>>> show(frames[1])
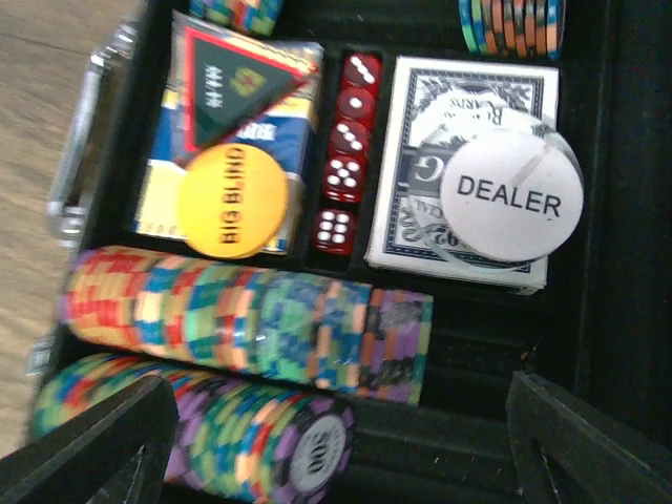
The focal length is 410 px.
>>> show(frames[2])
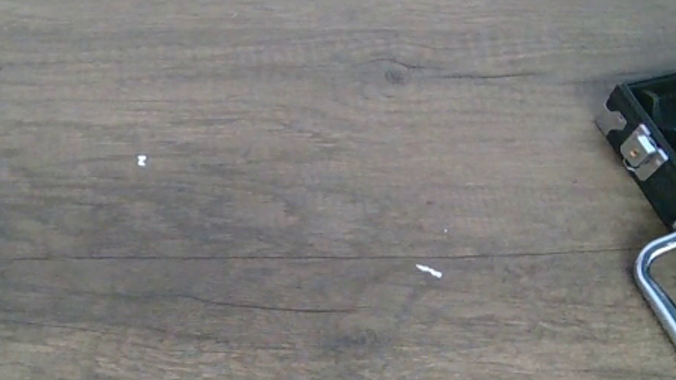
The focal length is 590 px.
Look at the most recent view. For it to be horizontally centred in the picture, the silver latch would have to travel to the left.
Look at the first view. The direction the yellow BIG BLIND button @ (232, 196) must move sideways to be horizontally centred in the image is right.
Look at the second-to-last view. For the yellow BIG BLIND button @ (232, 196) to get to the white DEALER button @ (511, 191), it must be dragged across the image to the right.
